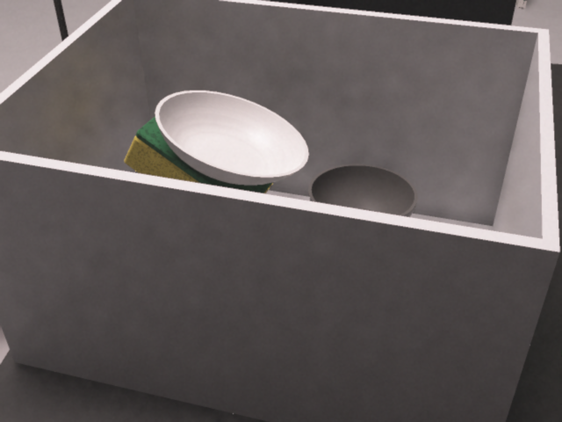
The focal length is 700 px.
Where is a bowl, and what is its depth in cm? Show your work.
Location: (230, 137)
Opposite edges: (156, 114), (305, 164)
Size in the image = √((305 − 156)² + (164 − 114)²) = 157 px
True size ≈ 12.3 cm
Depth = focal length × true size ÷ size in the image = 700 × 12.3 ÷ 157 = 54.8 cm
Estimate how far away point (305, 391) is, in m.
0.52
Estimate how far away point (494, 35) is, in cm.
61.7
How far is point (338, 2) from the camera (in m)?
0.78
